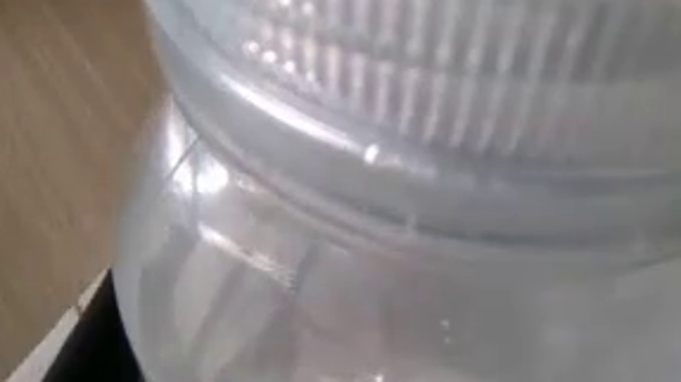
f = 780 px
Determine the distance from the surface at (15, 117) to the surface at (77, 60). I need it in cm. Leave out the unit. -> 5.6
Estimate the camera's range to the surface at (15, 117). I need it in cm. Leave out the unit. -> 44.3
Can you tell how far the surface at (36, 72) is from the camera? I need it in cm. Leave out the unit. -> 47.0
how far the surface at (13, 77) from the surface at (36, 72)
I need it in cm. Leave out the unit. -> 1.4
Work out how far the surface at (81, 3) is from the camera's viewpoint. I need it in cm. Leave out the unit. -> 51.7
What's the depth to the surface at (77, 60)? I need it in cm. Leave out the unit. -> 47.6
